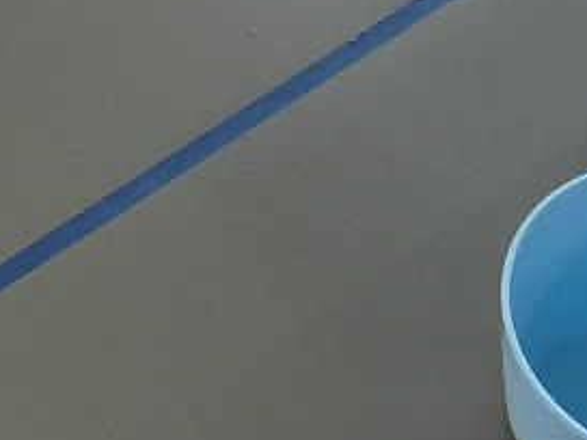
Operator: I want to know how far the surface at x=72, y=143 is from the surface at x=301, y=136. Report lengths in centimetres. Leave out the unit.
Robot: 8.6
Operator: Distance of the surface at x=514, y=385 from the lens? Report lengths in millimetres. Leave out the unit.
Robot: 262
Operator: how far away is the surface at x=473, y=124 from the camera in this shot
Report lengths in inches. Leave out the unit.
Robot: 14.2
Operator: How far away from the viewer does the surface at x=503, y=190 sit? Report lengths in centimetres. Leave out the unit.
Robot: 34.8
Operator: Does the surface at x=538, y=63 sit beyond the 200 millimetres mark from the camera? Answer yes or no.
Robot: Yes.
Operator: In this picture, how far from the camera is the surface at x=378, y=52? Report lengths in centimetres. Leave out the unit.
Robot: 37.9
